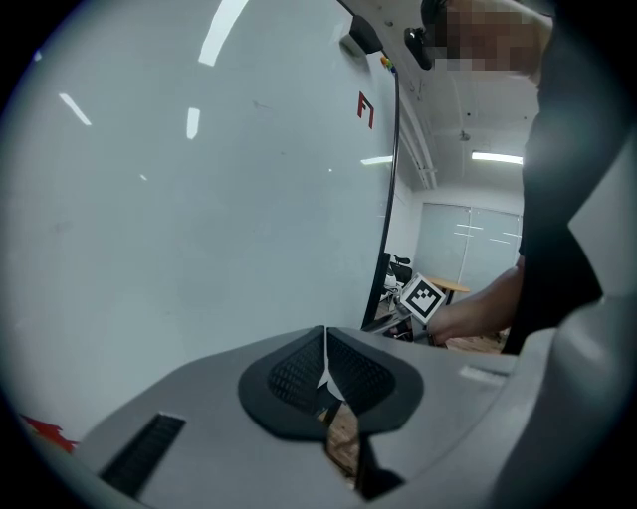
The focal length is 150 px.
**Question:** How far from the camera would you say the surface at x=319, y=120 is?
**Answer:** 142 millimeters

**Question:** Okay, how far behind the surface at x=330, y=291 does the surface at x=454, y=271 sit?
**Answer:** 2337 millimeters

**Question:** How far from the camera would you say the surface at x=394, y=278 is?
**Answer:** 1472 millimeters

